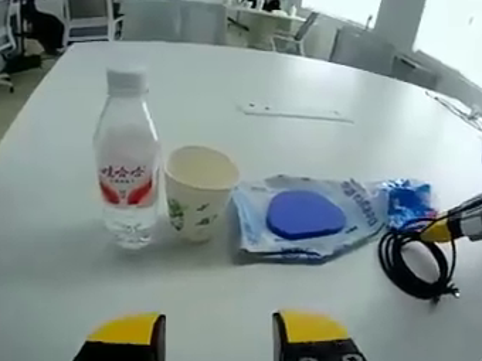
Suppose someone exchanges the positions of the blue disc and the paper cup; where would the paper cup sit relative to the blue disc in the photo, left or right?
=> right
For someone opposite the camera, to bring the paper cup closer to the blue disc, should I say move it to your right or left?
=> left
